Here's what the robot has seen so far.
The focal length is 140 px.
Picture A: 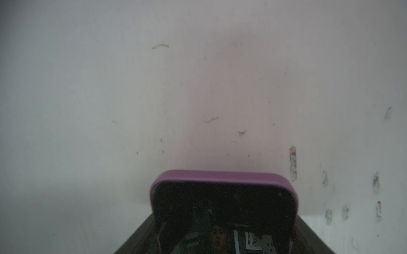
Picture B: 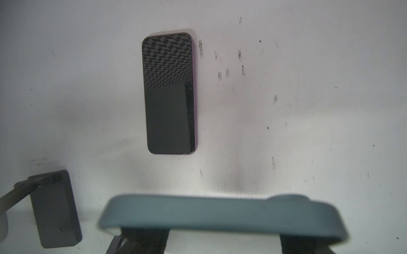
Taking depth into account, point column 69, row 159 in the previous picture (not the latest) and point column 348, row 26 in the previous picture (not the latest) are 19.7 centimeters apart.
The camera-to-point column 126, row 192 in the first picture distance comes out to 10.2 centimeters.
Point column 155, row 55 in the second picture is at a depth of 19.2 centimeters.
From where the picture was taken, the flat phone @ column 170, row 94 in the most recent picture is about 19.3 centimeters away.
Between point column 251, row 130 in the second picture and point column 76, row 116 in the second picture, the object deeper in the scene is point column 76, row 116 in the second picture.
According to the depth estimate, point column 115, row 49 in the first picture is 9.0 centimeters from the camera.
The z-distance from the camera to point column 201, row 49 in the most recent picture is 19.2 centimeters.
